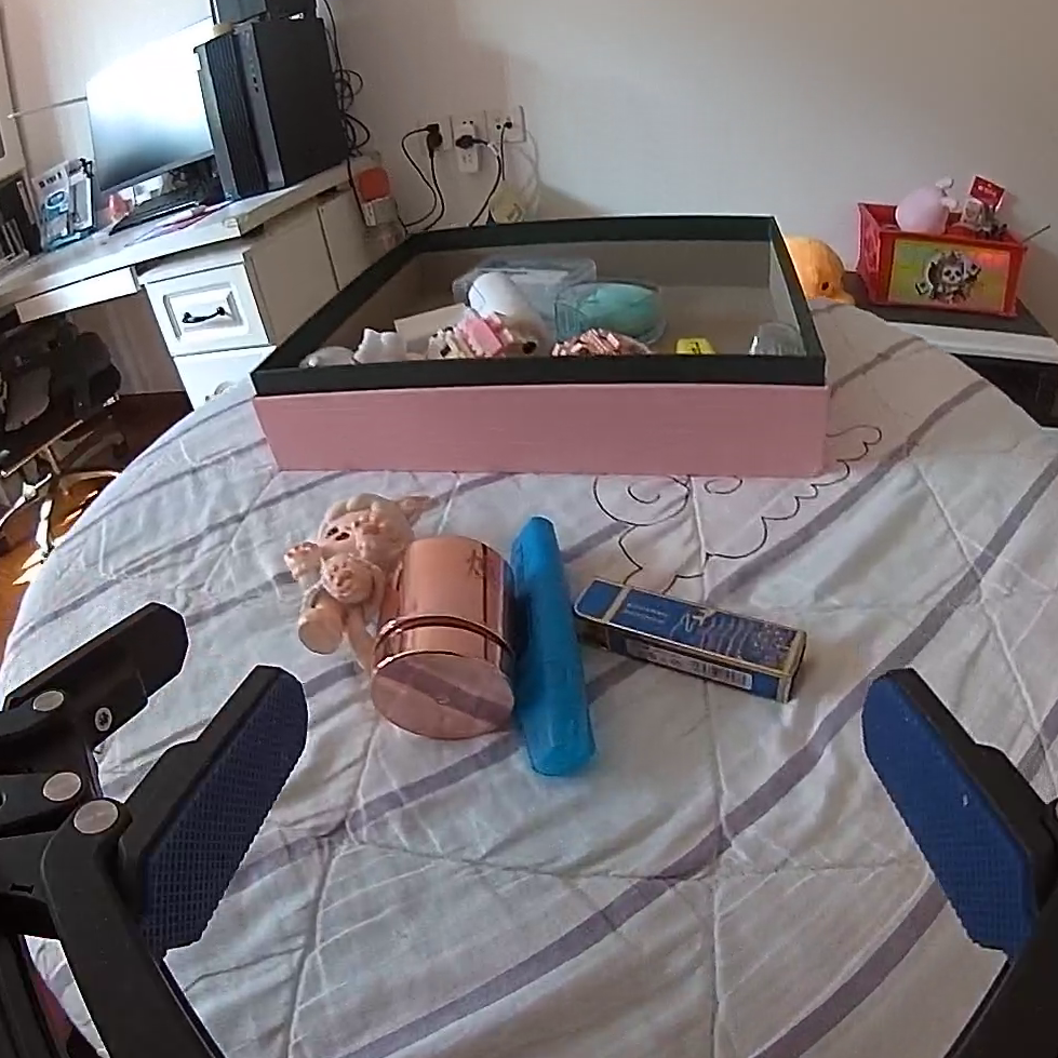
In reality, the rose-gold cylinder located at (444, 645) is 4.0 cm wide.
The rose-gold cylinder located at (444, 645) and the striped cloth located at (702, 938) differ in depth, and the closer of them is the striped cloth.
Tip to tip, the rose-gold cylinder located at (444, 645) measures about 6.6 cm.
